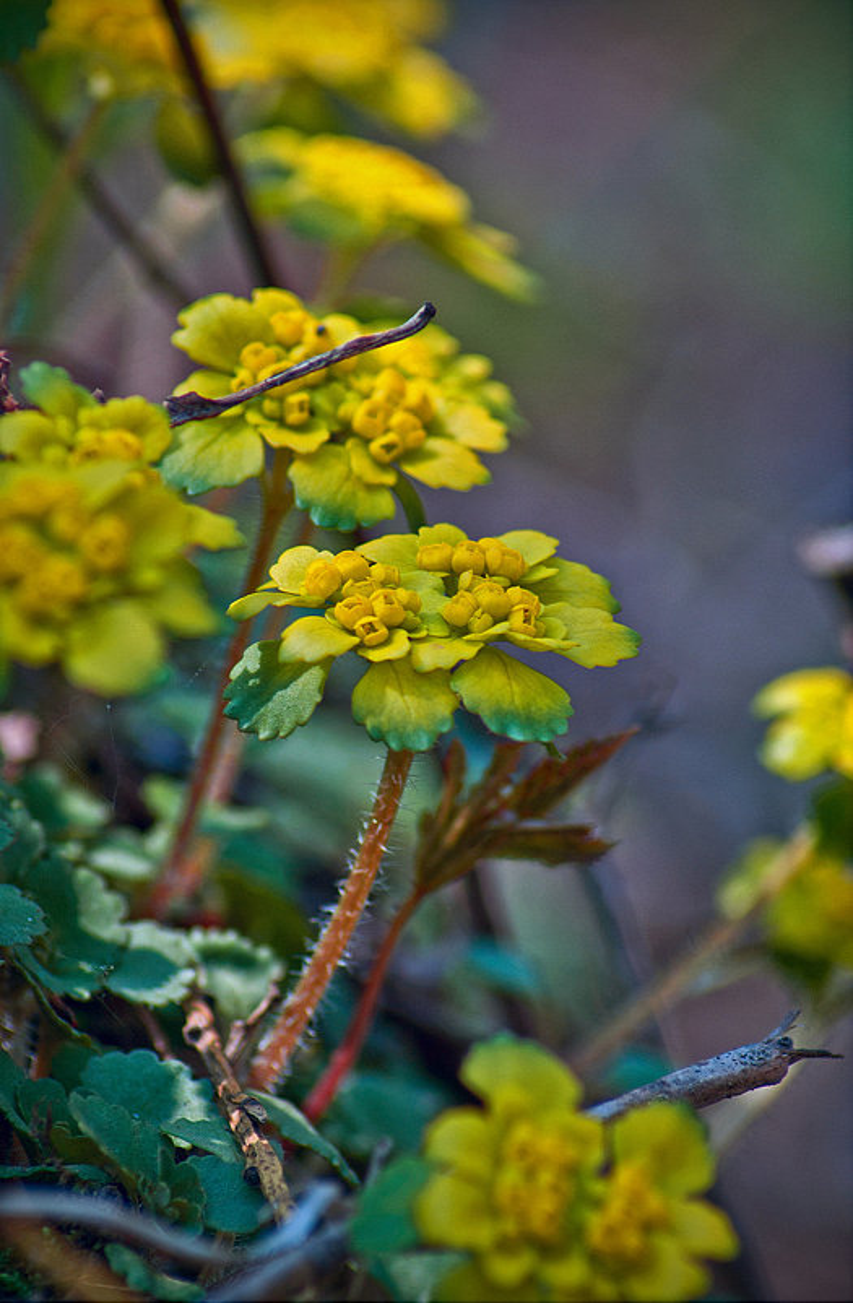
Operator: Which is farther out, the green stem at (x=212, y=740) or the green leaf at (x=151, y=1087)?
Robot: The green stem, by depth.
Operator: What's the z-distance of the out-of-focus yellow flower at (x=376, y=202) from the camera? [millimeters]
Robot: The out-of-focus yellow flower at (x=376, y=202) sits about 218 millimeters away.
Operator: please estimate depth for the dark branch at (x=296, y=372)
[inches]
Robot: The camera is 6.0 inches from the dark branch at (x=296, y=372).
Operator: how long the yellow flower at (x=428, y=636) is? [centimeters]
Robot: Probably 3.2 centimeters.
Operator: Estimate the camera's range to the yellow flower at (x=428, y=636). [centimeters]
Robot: Looks like 14.2 centimeters.
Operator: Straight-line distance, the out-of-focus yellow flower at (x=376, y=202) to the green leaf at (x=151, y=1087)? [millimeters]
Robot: Straight line: 118 millimeters.
